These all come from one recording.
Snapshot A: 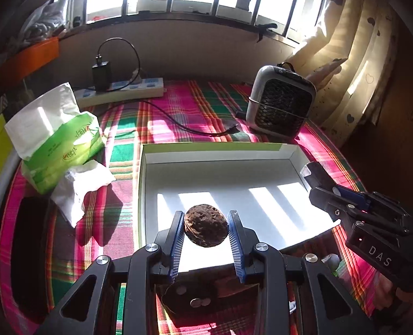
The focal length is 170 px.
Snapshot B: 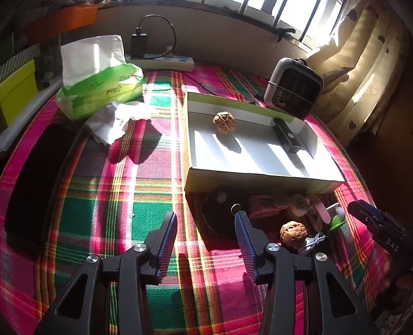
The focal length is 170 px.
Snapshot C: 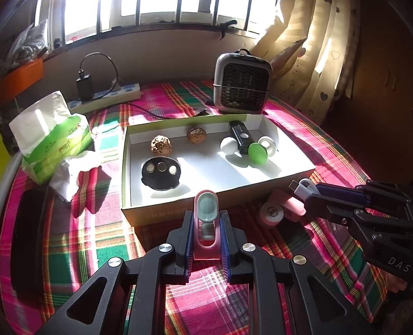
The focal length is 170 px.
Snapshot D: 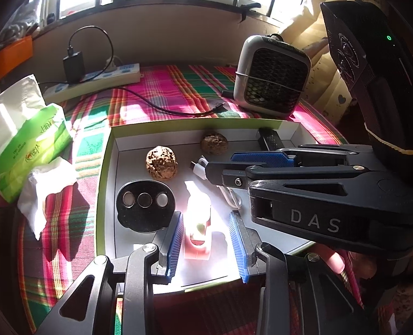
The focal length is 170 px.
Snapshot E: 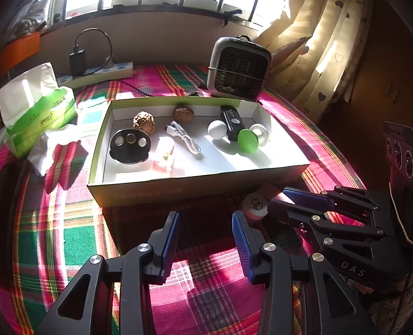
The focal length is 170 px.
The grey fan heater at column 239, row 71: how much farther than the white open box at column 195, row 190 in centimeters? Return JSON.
{"estimate_cm": 12.6}
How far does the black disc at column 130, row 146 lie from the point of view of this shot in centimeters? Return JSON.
{"estimate_cm": 16.4}
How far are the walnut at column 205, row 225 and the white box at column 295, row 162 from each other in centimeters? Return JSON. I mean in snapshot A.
{"estimate_cm": 22.3}
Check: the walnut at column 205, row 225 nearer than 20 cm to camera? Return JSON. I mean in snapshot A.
{"estimate": true}
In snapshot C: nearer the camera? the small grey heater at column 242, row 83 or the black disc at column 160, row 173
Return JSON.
{"estimate": "black disc"}
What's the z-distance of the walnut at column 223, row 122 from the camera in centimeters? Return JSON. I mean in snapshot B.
{"estimate_cm": 21.5}
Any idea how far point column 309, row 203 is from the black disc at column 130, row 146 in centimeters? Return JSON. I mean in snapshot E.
{"estimate_cm": 19.3}
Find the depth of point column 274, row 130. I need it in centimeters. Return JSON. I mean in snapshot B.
{"estimate_cm": 27.1}
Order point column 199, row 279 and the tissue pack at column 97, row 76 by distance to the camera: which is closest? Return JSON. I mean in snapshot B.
{"estimate": "point column 199, row 279"}
